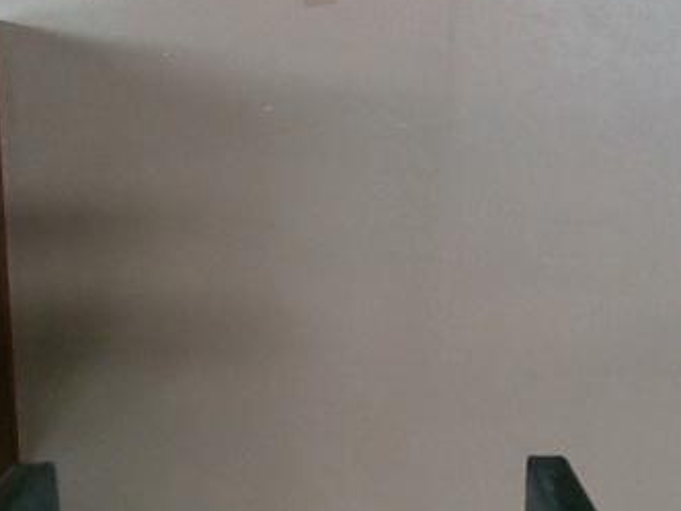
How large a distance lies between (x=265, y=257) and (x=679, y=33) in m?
0.334

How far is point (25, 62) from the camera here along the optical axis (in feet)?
1.820

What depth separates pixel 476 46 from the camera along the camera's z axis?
0.547 m

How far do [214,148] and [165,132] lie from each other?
0.037m

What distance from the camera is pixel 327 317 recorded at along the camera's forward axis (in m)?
0.591

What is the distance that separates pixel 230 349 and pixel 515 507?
0.809 feet

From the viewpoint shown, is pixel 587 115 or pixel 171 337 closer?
pixel 587 115

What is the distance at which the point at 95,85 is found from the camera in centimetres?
55.8

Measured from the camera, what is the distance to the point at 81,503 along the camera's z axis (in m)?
0.628

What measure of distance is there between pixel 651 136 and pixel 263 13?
28.8 centimetres

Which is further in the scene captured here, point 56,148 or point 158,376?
point 158,376

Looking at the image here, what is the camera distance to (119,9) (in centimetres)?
54.6

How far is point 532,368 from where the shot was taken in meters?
0.597

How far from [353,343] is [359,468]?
0.098 metres

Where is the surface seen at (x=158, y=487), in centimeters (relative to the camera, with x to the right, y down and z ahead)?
(-13.8, 17.5, 62.4)

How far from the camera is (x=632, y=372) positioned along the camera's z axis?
1.955 feet

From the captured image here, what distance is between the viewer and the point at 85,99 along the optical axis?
22.04 inches

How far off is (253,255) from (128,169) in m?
0.109

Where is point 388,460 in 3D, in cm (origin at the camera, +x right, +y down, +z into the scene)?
(3.6, 15.3, 61.4)

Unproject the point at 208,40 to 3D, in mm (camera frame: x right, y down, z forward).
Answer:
(-93, -152, 549)

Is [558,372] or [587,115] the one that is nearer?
[587,115]
